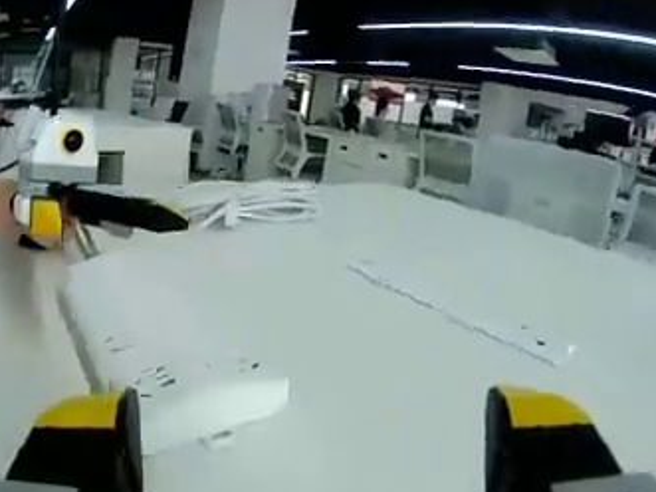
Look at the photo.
The distance between the lens and point (512, 165) is 1149 mm.
Comparing point (109, 268) with point (450, 296), the object at greater depth is point (450, 296).
Comparing point (329, 80) with point (468, 155), the nearer to the camera is point (468, 155).
The depth at point (547, 377) is 301 mm.
As the crow flies, point (450, 296) to point (512, 165) is 863 mm.
The estimated depth of point (448, 433) from the camera is 235 mm.
